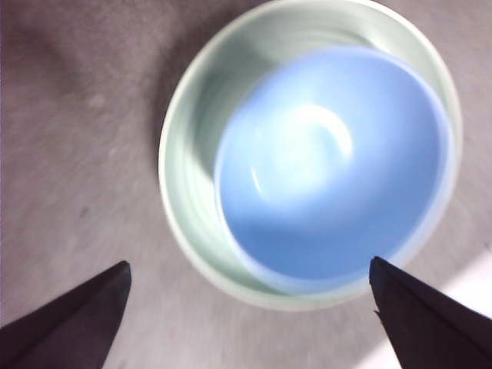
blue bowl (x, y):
(x=330, y=161)
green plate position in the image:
(x=193, y=169)
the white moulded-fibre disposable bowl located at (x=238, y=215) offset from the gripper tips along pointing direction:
Not in the image.
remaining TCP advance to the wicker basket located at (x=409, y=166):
No wicker basket in this image.
